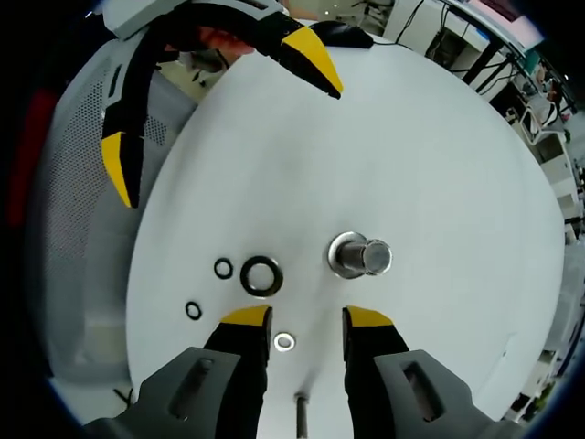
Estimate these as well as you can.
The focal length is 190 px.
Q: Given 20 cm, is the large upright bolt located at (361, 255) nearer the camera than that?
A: Yes.
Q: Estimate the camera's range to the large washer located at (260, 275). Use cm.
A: 15.3 cm.
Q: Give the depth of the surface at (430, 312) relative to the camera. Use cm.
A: The camera is 14.6 cm from the surface at (430, 312).
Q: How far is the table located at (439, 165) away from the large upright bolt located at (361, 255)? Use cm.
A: Just about 16.6 cm.
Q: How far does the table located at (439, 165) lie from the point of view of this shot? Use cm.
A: Roughly 16.8 cm.
